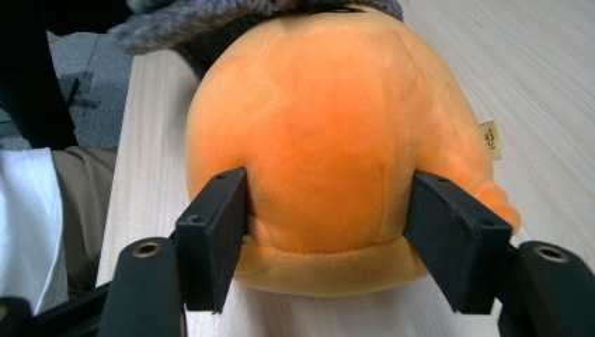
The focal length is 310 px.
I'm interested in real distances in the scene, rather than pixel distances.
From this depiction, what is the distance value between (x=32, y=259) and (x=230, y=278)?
0.226 m

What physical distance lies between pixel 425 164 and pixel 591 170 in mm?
193

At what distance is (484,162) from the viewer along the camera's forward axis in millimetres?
98

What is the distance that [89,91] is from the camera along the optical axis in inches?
47.28

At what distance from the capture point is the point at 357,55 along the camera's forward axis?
0.296ft

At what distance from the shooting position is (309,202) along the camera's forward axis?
0.089 m

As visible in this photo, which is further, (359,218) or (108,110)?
(108,110)

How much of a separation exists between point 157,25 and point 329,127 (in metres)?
0.107

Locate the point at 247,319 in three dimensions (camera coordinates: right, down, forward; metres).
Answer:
(-0.023, 0.069, 0.139)

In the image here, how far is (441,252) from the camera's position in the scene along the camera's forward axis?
3.06 inches

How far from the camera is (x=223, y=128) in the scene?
9.5 cm

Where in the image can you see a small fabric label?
[493, 136]

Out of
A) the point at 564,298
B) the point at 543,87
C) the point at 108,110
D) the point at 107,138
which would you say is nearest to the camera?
the point at 564,298

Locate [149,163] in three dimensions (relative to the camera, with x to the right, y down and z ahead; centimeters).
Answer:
(-9.3, -0.3, 19.2)

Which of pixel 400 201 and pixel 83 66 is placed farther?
pixel 83 66

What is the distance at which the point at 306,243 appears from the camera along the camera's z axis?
9.2 cm

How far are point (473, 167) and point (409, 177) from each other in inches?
0.88

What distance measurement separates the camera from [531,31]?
320 millimetres
